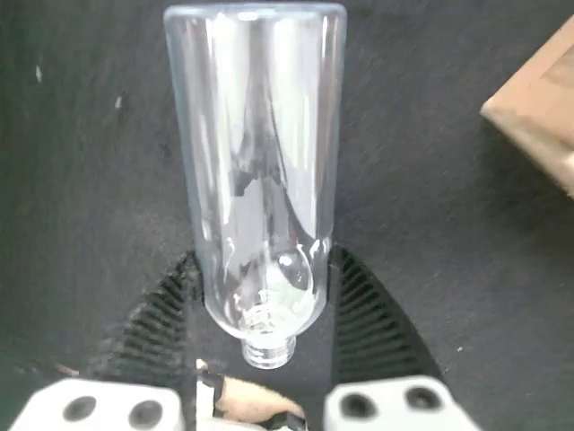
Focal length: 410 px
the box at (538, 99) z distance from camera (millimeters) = 108
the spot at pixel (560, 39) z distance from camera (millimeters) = 112
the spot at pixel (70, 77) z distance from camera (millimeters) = 138
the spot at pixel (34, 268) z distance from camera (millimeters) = 177
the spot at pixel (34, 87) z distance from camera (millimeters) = 140
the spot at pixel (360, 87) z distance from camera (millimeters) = 133
